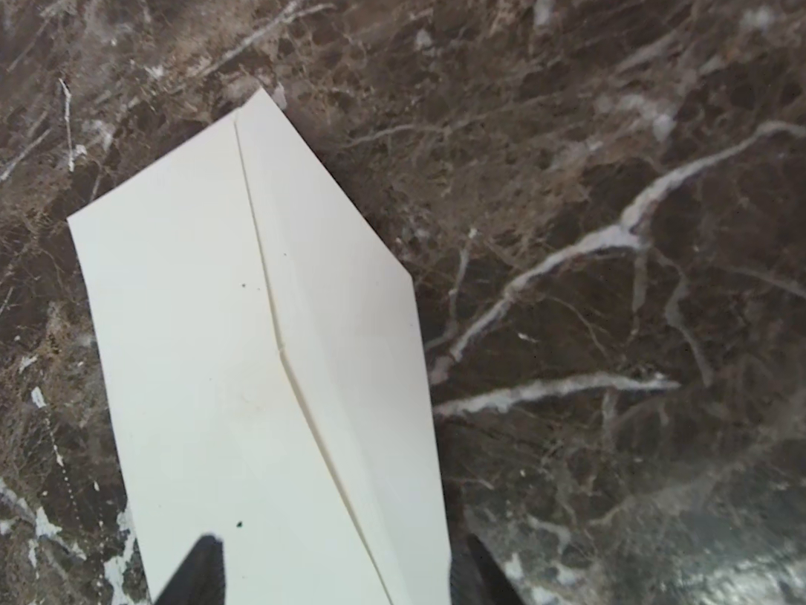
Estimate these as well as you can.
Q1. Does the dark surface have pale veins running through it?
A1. Yes, pale veins run across the dark surface.

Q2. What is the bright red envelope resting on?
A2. The envelope is off-white, not red; it rests on a dark marbled surface.

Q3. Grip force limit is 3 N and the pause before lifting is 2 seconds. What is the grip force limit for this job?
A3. The grip force limit is 3 N.

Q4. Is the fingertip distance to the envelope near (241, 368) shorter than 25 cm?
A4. Yes

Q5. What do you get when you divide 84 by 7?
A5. Dividing 84 by 7 gives 12.

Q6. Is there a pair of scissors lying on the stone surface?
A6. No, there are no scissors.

